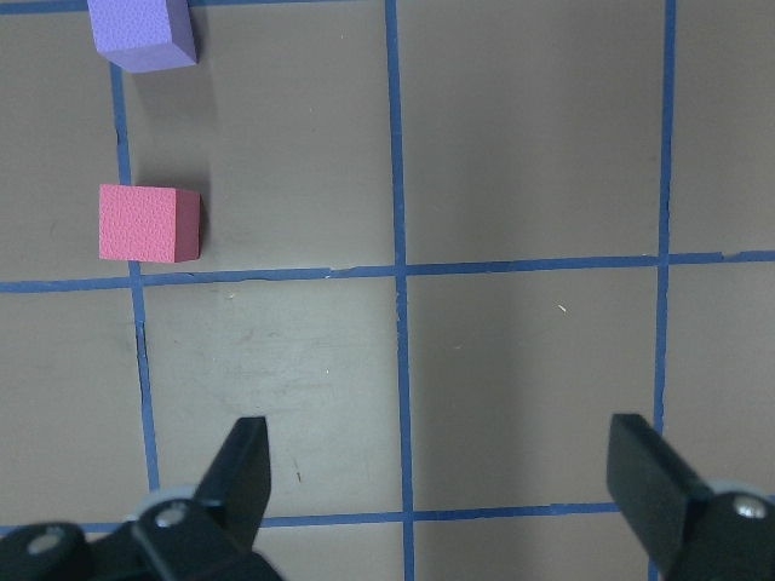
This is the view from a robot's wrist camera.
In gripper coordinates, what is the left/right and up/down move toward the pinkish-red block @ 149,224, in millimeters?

Move the gripper 215 mm left and 29 mm up.

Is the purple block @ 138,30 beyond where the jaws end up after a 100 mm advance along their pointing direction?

yes

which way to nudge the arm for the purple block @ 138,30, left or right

For the purple block @ 138,30, it's left.

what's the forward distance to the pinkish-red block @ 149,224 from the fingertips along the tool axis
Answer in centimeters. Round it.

About 30 cm along the axis.

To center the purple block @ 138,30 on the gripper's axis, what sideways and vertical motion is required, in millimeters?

The sideways and vertical offset from the gripper's axis to the purple block @ 138,30 is 214 mm left and 174 mm up.

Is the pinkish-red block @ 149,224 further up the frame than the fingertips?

Yes.

